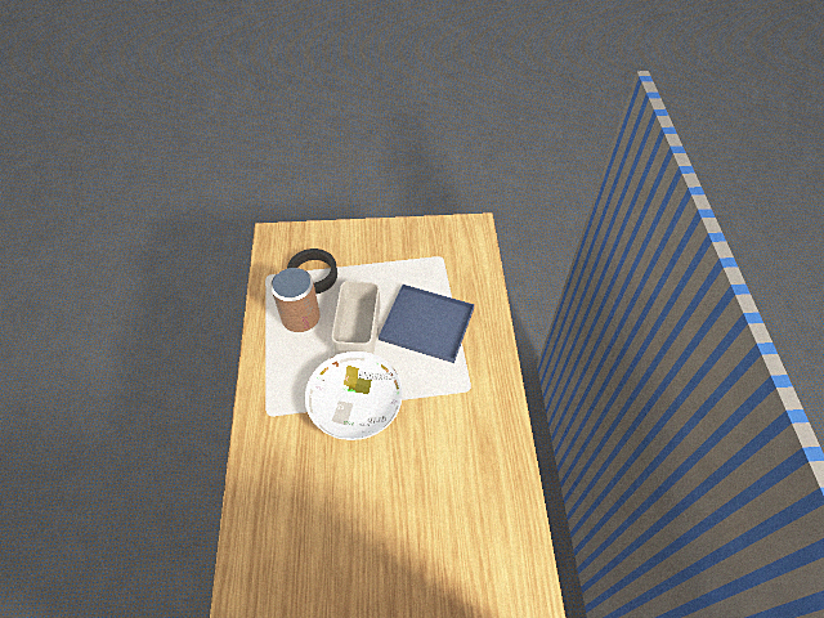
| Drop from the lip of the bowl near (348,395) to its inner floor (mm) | 38 mm |
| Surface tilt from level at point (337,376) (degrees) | 32° |
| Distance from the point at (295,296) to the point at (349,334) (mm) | 137 mm |
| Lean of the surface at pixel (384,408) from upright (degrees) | 60° |
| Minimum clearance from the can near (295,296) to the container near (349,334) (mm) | 39 mm |
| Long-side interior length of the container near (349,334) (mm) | 131 mm |
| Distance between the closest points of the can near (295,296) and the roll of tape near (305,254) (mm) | 17 mm |
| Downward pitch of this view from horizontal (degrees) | 56° |
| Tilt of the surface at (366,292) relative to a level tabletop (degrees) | 89° |
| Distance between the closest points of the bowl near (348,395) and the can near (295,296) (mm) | 95 mm |
